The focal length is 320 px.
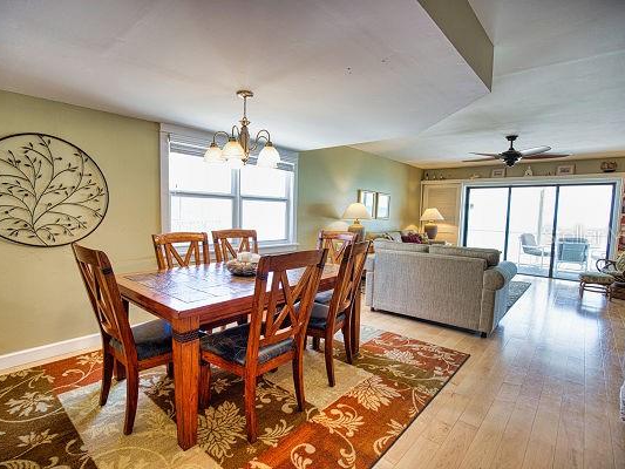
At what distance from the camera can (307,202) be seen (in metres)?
4.89

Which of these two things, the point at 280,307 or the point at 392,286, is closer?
the point at 280,307

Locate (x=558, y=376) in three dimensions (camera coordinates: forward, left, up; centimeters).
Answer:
(252, -188, -109)

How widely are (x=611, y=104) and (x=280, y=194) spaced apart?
3.74 meters

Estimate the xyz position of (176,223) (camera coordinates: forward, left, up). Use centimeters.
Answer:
(344, 149, 12)

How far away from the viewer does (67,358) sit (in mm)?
2595

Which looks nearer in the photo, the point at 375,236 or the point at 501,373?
the point at 501,373

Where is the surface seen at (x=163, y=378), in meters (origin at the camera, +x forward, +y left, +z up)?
(2.28, 1.08, -1.04)

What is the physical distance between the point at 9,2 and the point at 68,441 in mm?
2121

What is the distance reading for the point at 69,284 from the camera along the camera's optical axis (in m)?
2.72

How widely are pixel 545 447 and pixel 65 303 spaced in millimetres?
3554

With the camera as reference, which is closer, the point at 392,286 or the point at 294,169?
the point at 392,286

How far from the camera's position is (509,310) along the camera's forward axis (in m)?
4.22

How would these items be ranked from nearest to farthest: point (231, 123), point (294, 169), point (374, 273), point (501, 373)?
point (501, 373) → point (231, 123) → point (374, 273) → point (294, 169)

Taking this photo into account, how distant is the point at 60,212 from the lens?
2.61m

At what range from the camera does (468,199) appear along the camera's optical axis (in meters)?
7.54

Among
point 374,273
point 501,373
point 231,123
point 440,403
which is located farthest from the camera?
point 374,273

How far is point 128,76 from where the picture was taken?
6.86 ft

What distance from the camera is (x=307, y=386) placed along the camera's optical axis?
7.36ft

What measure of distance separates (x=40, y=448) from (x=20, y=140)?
2.15 meters

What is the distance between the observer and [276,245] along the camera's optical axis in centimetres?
443

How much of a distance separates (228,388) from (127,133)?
8.04 feet

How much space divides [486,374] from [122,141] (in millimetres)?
3694
